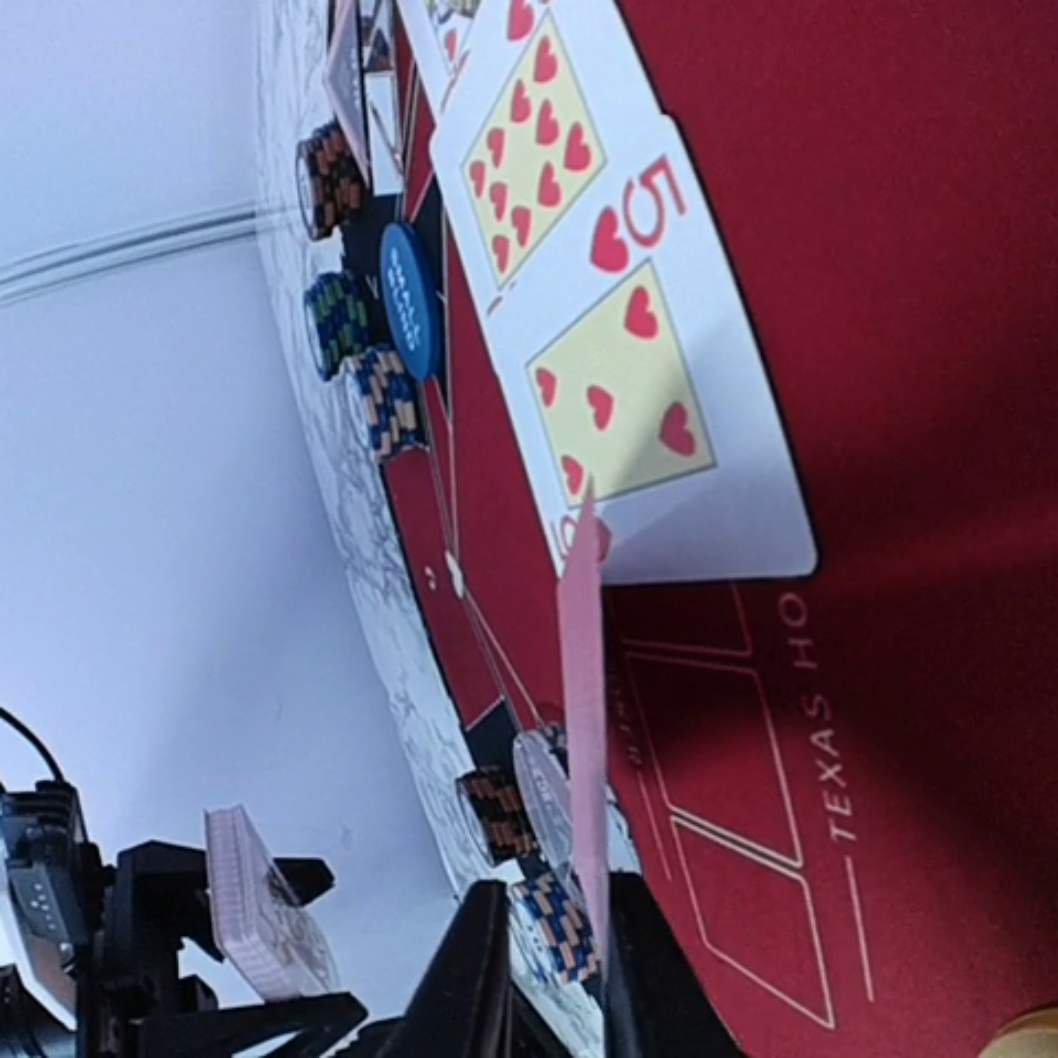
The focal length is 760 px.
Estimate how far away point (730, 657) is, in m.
0.12
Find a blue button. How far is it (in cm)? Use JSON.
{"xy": [406, 285], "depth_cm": 21.1}
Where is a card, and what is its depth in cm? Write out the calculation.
Pixel: (622, 347)
Endpoints: (577, 204), (695, 578)
Size in the image = √((695 − 577)² + (578 − 204)²) = 392 px
Actual size ≈ 6.4 cm
Depth = focal length × actual size ÷ size in the image = 760 × 6.4 ÷ 392 = 12.4 cm
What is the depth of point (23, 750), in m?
0.59
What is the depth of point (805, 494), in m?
0.09
